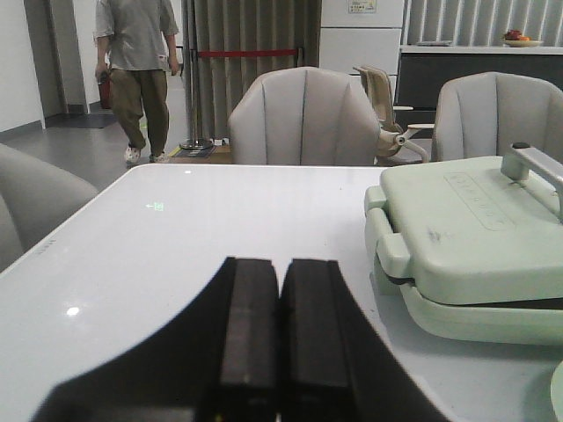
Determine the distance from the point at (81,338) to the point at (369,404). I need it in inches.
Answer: 16.0 inches
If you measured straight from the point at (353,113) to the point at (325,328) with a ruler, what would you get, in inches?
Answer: 52.8 inches
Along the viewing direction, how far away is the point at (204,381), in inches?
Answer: 2.6 inches
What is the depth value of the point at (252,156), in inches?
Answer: 55.8 inches
